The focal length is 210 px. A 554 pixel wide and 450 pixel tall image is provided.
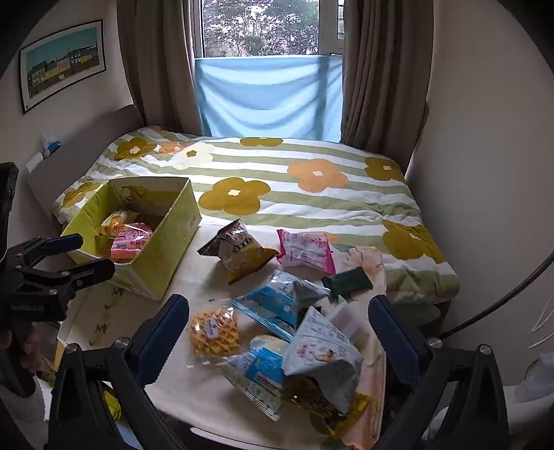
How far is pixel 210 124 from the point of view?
1444 millimetres

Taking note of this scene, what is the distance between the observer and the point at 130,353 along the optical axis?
0.062 metres

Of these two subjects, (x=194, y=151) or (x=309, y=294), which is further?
(x=194, y=151)

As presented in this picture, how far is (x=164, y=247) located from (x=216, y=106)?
1421mm

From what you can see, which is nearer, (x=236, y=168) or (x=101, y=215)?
(x=101, y=215)

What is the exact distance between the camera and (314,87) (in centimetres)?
114.6

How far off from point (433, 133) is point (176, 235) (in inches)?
53.03

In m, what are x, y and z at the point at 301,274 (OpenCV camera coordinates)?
(0.047, 0.072, 0.406)

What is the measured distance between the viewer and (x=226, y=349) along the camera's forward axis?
28.7 cm

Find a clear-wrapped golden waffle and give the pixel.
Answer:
(215,332)

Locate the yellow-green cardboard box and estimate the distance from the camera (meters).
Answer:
(172, 235), 0.375 meters

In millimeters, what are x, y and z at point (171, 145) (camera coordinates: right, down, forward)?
(-701, -611, 1202)

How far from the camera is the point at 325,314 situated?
1.143 ft

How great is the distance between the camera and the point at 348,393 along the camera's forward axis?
0.190 meters

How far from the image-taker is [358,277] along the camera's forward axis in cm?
38.8

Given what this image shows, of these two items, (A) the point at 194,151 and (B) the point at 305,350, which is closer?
(B) the point at 305,350

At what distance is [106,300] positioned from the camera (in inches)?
15.26

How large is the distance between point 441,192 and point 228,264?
1.079 meters

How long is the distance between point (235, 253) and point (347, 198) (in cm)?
63.6
